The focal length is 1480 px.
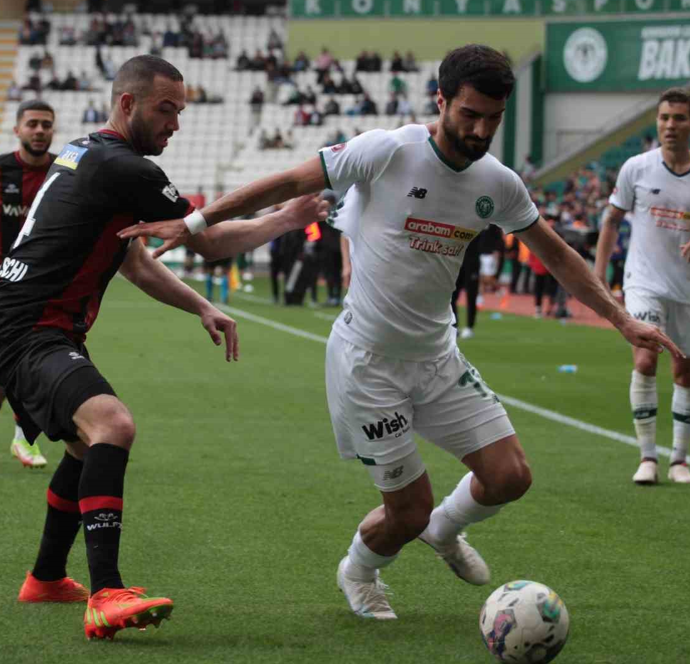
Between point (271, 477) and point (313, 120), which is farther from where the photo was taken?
point (313, 120)

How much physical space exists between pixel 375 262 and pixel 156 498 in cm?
323

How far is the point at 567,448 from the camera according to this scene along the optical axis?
1068 cm

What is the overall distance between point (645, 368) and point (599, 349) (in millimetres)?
10697

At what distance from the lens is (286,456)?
10.0m

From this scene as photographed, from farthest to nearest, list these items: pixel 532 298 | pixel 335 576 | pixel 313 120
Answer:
1. pixel 313 120
2. pixel 532 298
3. pixel 335 576

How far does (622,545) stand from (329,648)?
242 centimetres

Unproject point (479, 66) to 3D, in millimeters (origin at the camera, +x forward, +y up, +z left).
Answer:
(5092, 916, -467)

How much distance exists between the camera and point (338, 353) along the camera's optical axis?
558 cm

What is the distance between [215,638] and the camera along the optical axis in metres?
5.25

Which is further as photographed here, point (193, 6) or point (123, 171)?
point (193, 6)

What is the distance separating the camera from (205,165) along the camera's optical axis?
46.5 meters

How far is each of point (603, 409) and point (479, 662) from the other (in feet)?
27.4

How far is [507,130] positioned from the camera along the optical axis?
46.6 meters

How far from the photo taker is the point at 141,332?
70.4ft

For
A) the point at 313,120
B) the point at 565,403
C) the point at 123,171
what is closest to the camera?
the point at 123,171

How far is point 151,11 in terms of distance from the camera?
175 ft

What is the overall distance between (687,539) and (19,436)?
179 inches

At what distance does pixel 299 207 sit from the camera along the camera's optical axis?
17.2 feet

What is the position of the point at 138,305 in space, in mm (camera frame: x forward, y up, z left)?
(28123, 497, 3944)

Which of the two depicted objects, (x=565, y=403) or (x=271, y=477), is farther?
(x=565, y=403)

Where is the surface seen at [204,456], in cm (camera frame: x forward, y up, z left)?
(996, -83, 95)

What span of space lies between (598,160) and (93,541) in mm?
40099
